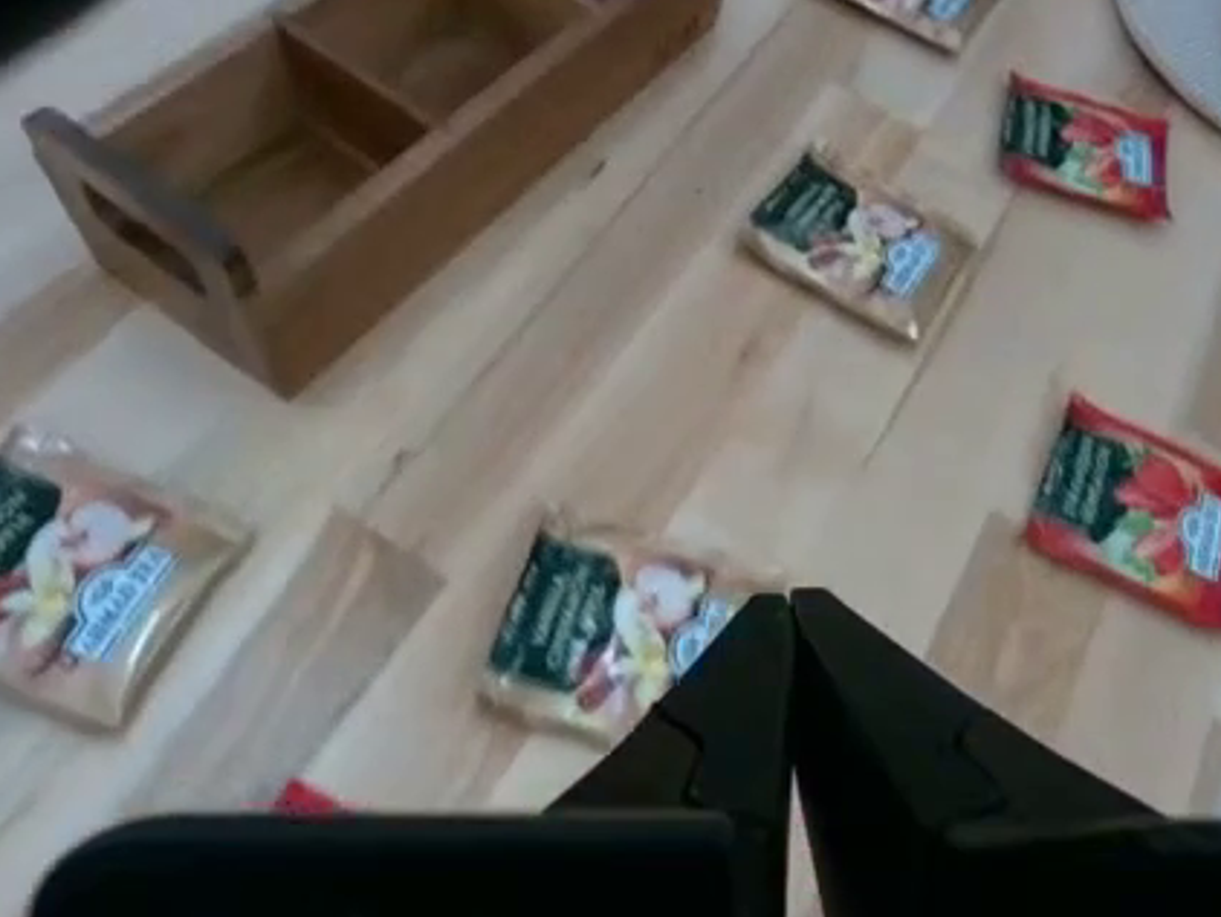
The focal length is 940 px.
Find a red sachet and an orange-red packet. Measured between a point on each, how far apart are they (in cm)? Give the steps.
Red sachet: at (1080, 146), depth ≈ 39.4 cm
Orange-red packet: at (1144, 510), depth ≈ 31.8 cm
Difference in the image plane ≈ 15.1 cm
Depth difference = 39.4 - 31.8 = 7.6 cm
Straight-line distance = sqrt(difference in the image plane^2 + depth difference^2) = sqrt(15.1^2 + 7.6^2) = 16.9 cm
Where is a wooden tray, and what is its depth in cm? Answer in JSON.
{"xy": [293, 175], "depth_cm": 31.3}
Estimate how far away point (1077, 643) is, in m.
0.297
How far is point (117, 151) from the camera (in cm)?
23.9
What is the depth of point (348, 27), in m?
0.316
